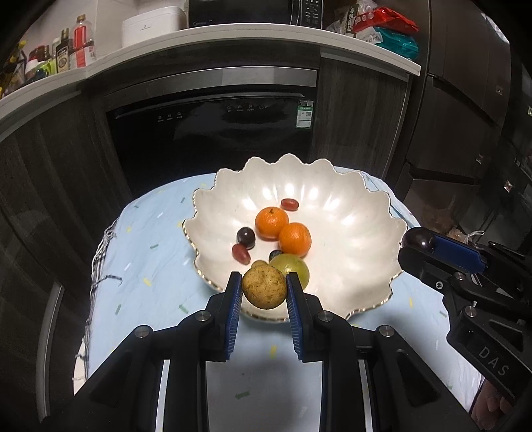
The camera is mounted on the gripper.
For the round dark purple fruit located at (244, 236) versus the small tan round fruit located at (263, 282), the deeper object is the round dark purple fruit.
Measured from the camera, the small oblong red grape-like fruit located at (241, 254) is 25.0 cm away.
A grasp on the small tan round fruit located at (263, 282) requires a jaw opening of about 2.4 cm.
